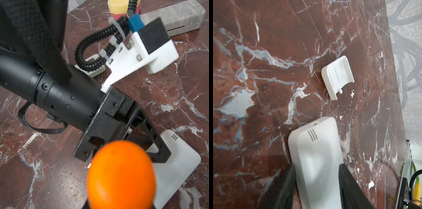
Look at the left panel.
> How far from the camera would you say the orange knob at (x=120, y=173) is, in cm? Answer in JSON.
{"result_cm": 6.2}
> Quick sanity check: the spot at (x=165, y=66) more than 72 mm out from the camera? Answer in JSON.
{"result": true}
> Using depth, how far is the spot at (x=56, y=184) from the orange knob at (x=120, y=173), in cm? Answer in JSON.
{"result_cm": 18.0}
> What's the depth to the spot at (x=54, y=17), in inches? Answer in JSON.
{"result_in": 3.2}
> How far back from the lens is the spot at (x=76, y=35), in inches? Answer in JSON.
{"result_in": 16.0}
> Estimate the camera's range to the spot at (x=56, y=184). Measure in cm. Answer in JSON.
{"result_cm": 19.7}
